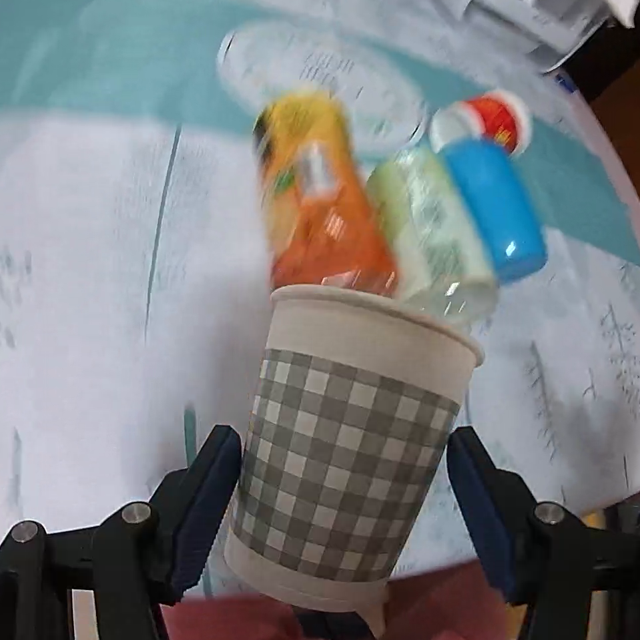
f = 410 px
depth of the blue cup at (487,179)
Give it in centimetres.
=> 34.0 cm
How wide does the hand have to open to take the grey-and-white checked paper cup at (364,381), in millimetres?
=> 63 mm
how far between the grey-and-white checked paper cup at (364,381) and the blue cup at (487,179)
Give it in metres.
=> 0.292 m
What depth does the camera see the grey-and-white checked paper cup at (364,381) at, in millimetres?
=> 117 mm
